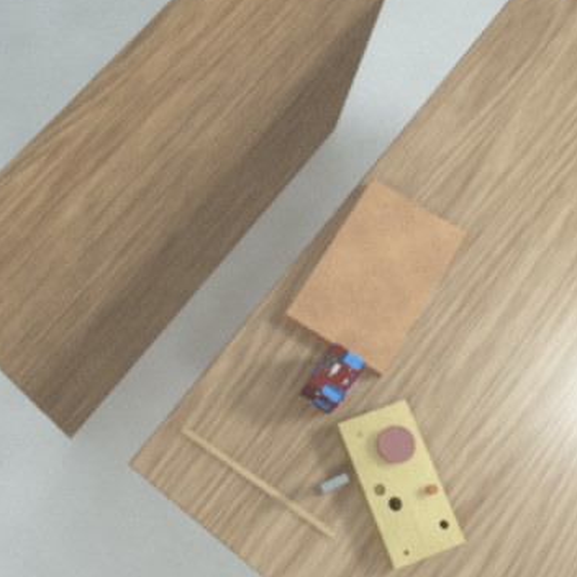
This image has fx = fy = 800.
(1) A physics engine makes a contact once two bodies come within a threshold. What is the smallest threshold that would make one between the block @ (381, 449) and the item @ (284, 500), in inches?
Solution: 2 inches
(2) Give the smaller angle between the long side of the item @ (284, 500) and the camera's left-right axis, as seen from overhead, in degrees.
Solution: 33°
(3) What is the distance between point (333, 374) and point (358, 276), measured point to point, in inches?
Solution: 7 inches
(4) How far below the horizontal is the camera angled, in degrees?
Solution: 71°
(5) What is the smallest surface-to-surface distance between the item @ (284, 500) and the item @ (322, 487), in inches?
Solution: 1 inch
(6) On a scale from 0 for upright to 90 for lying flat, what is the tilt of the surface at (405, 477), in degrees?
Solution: 90°
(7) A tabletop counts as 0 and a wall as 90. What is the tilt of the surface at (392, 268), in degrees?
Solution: 0°
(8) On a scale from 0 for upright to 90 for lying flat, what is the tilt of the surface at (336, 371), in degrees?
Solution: 90°
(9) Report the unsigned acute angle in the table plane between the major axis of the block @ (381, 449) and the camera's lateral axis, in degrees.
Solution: 69°
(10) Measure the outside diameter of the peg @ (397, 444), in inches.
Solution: 2 inches
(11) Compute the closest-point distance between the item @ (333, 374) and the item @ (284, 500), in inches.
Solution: 5 inches
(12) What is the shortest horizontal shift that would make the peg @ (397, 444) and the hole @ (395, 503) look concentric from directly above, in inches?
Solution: 3 inches
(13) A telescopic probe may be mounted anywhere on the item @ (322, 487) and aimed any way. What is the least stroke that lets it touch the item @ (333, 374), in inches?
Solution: 3 inches
